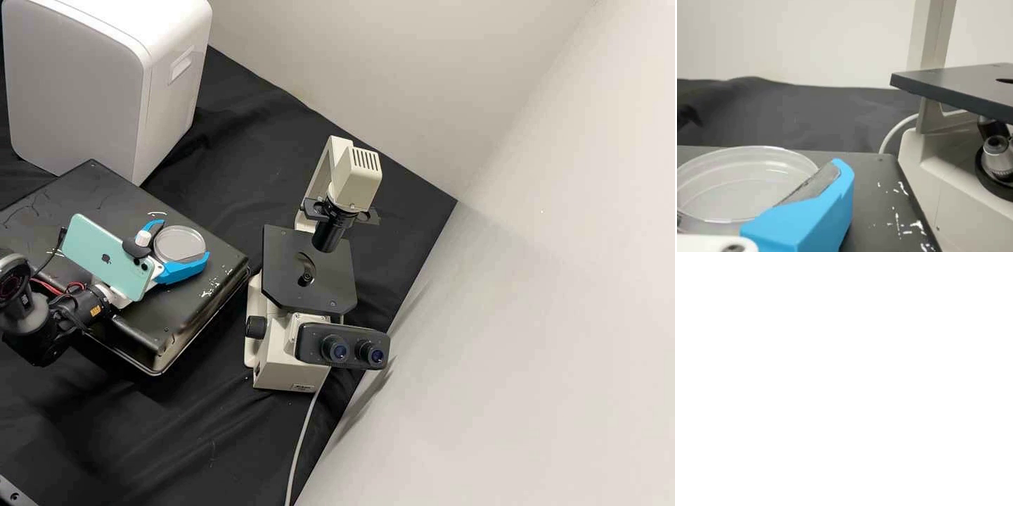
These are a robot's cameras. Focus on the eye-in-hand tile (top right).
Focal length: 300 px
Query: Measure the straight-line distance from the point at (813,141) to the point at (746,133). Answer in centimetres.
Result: 14.4 cm
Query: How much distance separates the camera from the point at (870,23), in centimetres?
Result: 94.3 cm
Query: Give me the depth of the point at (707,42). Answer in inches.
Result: 40.2 in
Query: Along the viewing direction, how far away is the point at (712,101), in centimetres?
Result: 79.0 cm
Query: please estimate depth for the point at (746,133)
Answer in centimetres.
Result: 63.6 cm
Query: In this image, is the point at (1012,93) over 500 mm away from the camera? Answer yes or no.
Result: no
